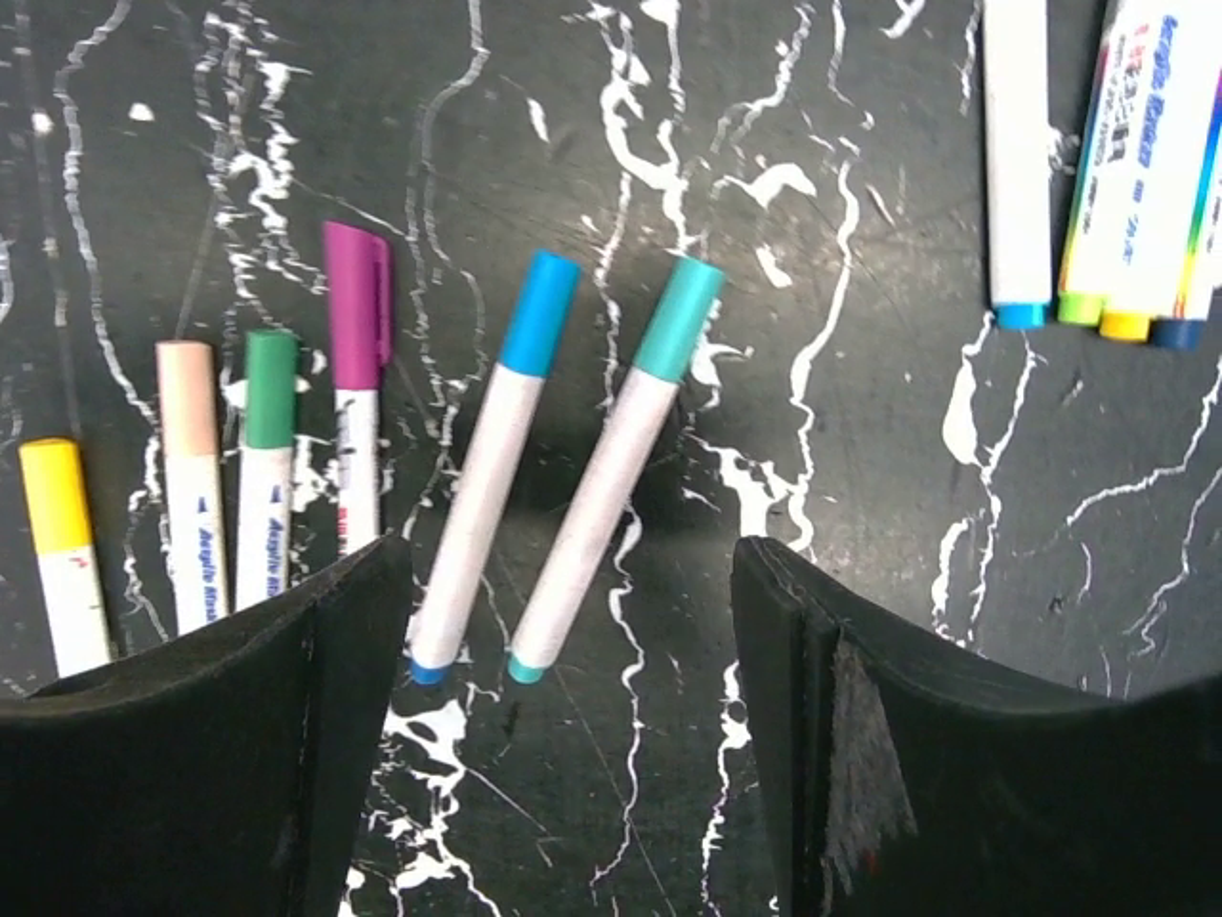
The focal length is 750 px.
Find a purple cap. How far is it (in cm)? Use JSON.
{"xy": [358, 256], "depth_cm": 18.5}
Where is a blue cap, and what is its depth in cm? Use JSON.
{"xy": [531, 339], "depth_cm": 18.8}
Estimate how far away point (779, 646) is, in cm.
11.2
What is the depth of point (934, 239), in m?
0.187
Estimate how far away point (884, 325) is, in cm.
19.3
